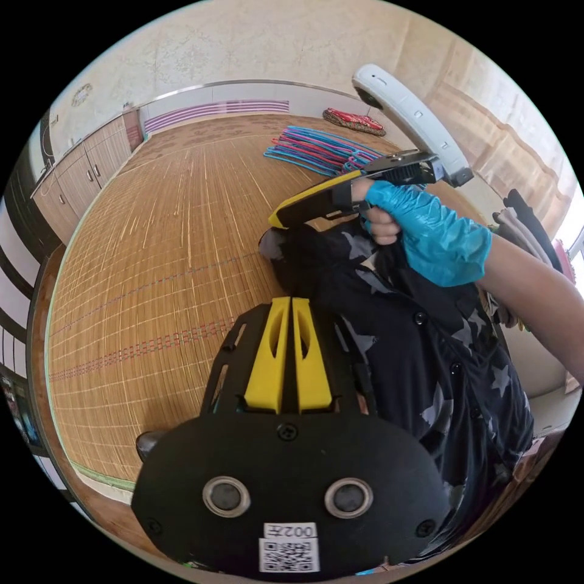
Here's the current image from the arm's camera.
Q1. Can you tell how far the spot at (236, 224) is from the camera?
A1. It's roughly 41.2 centimeters from the lens.

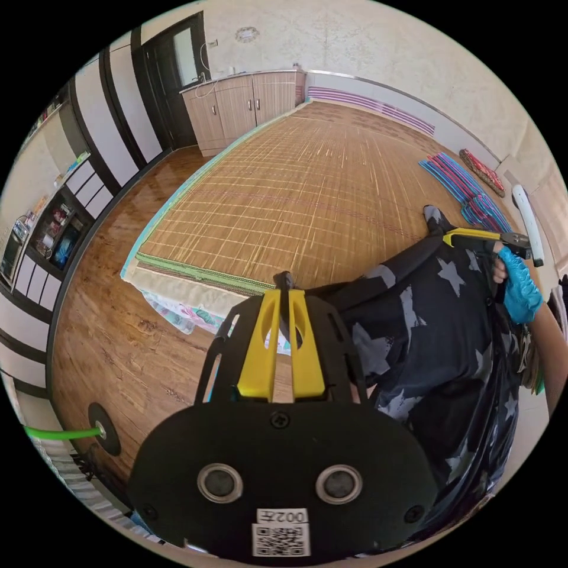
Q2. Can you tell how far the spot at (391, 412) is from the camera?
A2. It's roughly 27.1 centimeters from the lens.

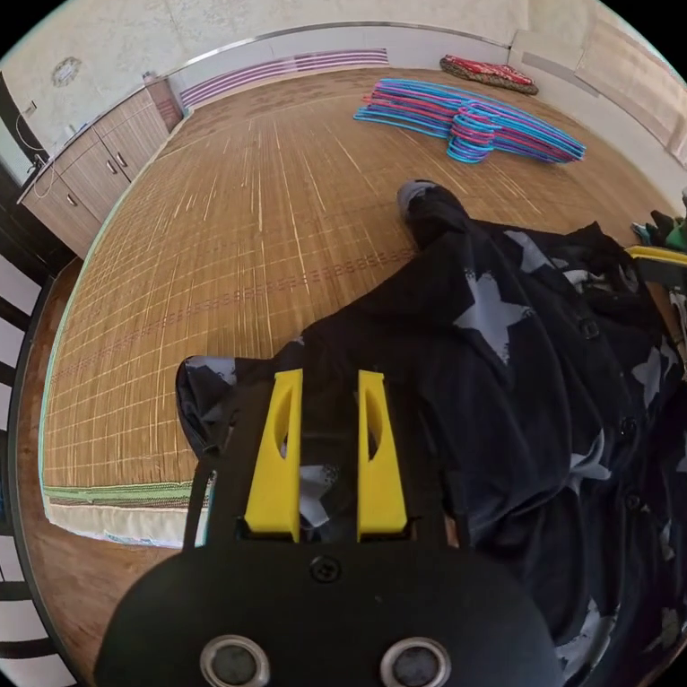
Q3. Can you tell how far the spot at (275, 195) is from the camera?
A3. It's roughly 51.3 centimeters from the lens.

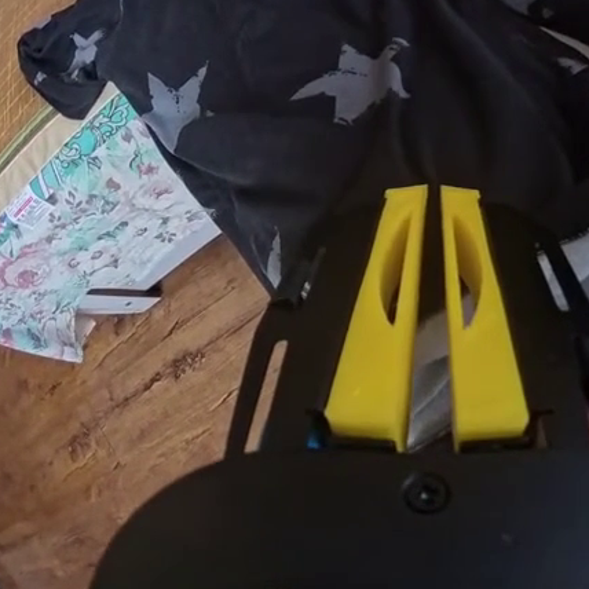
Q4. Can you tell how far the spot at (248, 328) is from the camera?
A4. It's roughly 133.0 centimeters from the lens.

